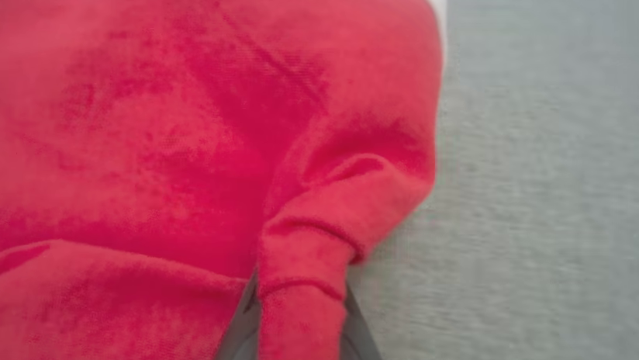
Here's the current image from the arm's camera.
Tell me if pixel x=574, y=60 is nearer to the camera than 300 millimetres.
yes
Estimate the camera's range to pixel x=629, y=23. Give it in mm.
169 millimetres
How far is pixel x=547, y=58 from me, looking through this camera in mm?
150 millimetres
